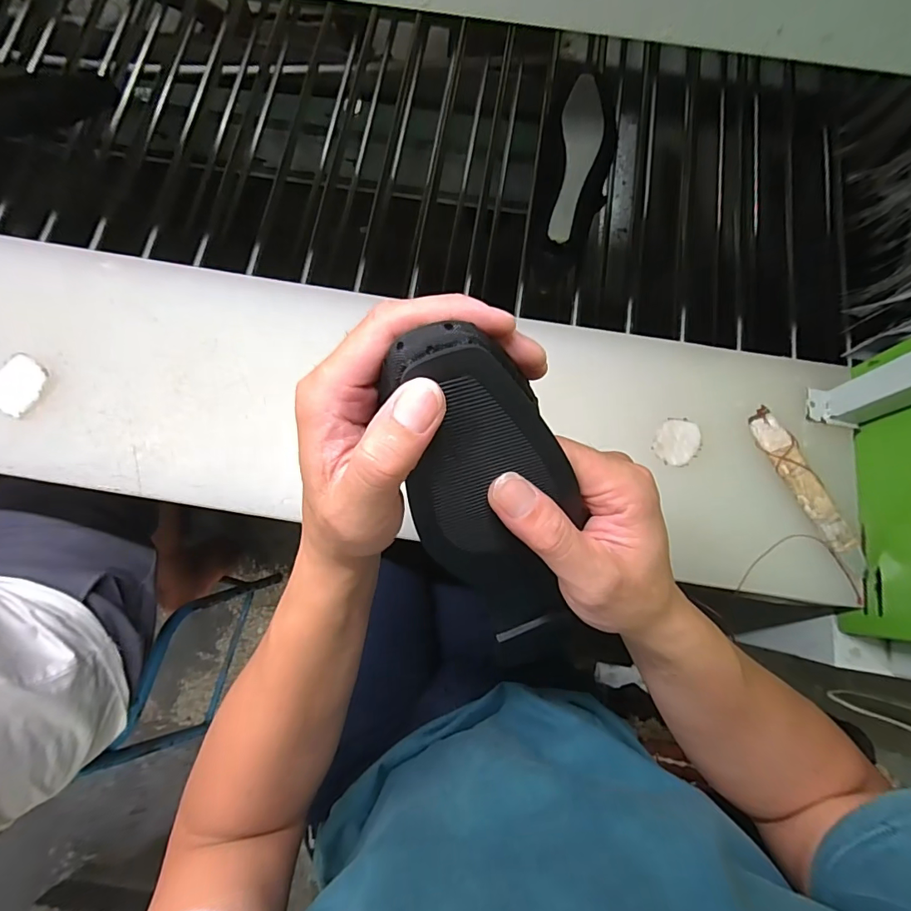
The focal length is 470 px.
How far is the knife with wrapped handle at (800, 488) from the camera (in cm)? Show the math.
Endpoints: (755, 412), (863, 570)
Actual size ≈ 17.8 cm
Size in pixels = √((863 − 755)² + (570 − 412)²) = 191 px
Distance from the camera = focal length × actual size ÷ size in pixels = 470 × 17.8 ÷ 191 = 43.8 cm
